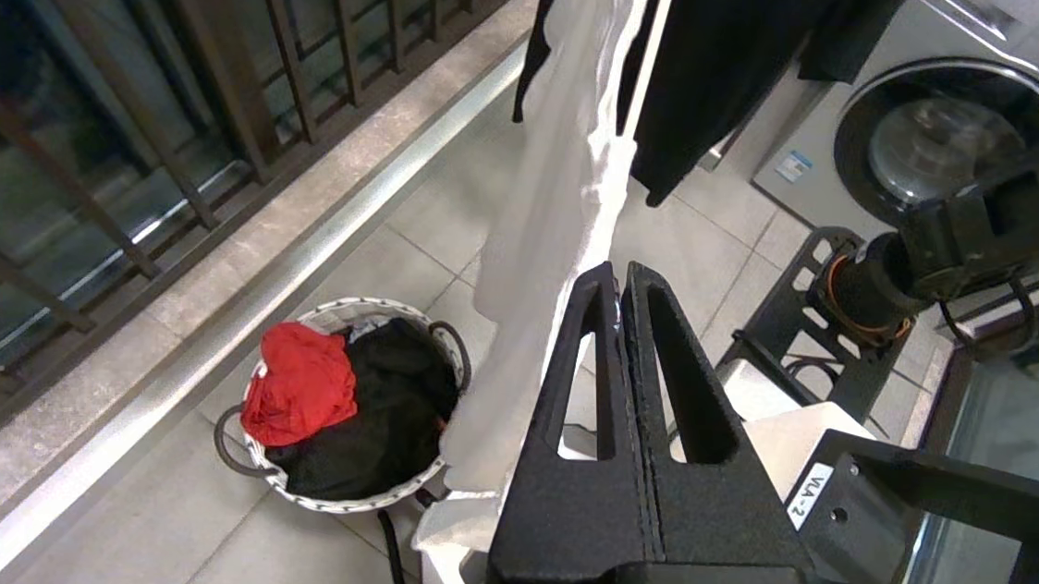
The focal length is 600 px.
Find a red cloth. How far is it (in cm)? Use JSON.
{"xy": [299, 394], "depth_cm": 98.0}
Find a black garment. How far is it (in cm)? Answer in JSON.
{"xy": [390, 420], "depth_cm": 104.0}
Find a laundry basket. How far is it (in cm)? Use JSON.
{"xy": [278, 479], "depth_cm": 96.8}
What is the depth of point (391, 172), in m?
1.365
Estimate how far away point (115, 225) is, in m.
0.902
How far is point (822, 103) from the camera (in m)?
1.435
